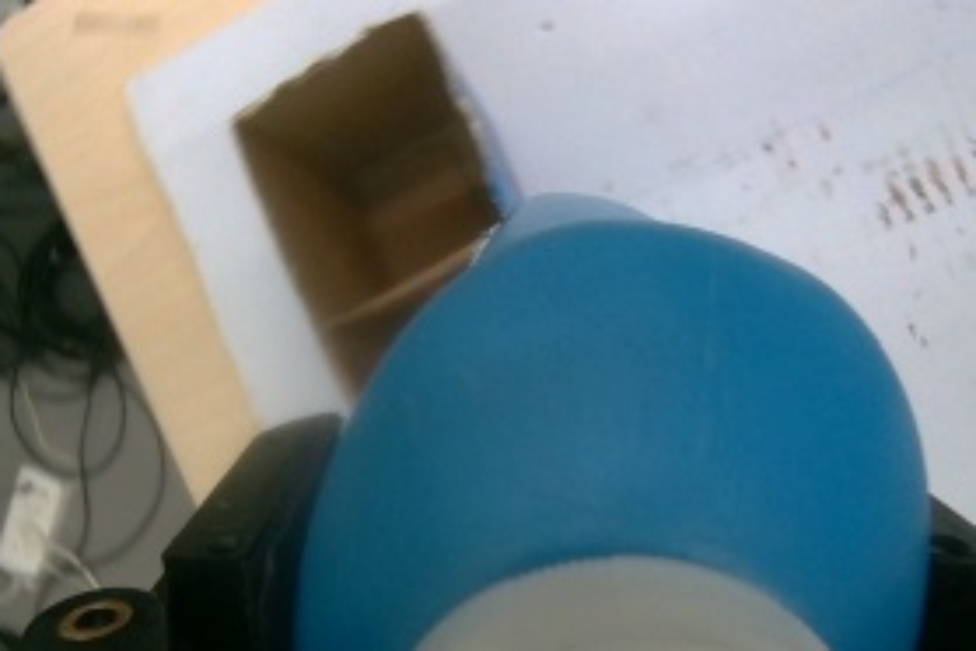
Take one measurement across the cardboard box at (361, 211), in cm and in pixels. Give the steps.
Actual size ≈ 10.8 cm
Edge pixels: (283, 257), (488, 137)
Size in the image = √((488 − 283)² + (257 − 137)²) = 238 px
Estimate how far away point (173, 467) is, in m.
1.380
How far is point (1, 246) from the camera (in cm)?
135.8
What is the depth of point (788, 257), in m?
0.459
